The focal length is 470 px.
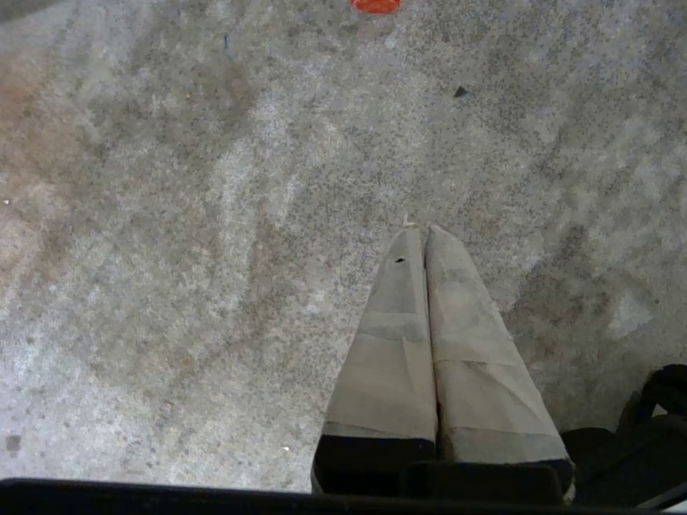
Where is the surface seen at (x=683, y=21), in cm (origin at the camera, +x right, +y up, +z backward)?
(35.2, 24.4, -45.6)

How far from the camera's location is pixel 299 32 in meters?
0.495

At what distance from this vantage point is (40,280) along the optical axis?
56.8 centimetres

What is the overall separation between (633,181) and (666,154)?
0.044m

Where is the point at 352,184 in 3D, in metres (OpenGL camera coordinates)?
(0.010, 0.080, -0.514)

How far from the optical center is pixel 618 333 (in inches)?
20.17

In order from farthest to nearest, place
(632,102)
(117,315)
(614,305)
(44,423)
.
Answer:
(44,423)
(117,315)
(614,305)
(632,102)

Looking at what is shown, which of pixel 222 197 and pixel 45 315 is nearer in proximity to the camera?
pixel 222 197

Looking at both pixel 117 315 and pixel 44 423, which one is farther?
pixel 44 423

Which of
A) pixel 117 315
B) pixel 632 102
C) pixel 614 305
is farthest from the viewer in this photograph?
pixel 117 315

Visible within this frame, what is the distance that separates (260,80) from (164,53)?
0.106 metres

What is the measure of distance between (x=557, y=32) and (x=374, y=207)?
0.866 feet

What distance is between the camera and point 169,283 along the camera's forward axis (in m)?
0.552

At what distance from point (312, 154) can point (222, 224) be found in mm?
129

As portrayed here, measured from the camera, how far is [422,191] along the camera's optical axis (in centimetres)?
50.9

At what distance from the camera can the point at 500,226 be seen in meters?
0.506

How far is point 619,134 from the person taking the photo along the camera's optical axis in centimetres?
47.9

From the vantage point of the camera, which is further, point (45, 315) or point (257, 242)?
point (45, 315)

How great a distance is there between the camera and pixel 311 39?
495 mm

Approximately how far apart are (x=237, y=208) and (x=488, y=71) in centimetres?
31.0

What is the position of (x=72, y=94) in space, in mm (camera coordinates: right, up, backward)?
(-294, 178, -529)

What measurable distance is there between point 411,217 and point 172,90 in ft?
0.963

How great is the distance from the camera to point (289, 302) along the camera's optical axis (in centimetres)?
54.2
